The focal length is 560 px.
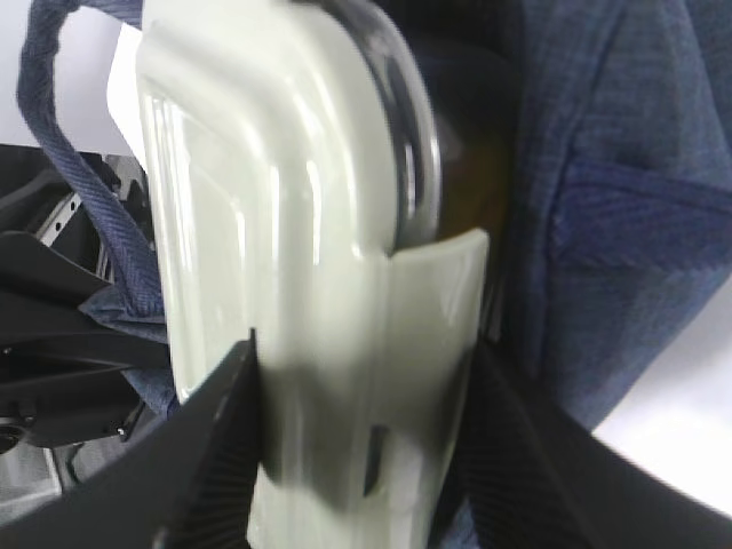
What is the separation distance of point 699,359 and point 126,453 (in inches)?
8.65

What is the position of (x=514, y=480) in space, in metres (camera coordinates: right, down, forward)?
(0.020, 0.032, 0.080)

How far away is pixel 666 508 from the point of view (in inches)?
2.50

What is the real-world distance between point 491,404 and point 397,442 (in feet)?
0.059

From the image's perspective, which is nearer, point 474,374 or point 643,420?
point 474,374

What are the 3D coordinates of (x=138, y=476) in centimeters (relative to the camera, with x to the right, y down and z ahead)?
(-2.9, 2.8, 7.0)

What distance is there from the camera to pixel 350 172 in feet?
0.277

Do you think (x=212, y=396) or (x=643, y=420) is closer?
(x=212, y=396)

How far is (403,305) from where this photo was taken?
0.289 feet

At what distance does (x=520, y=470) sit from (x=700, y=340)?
0.182 m

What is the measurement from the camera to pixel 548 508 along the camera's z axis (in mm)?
67

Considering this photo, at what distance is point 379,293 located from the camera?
86 mm

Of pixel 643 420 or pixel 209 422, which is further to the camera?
pixel 643 420

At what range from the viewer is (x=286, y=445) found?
4.10 inches

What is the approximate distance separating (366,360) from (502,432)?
0.023m

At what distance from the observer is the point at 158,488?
0.221ft

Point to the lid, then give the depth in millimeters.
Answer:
[287, 229], 92 millimeters

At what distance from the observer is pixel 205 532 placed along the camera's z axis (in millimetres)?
70
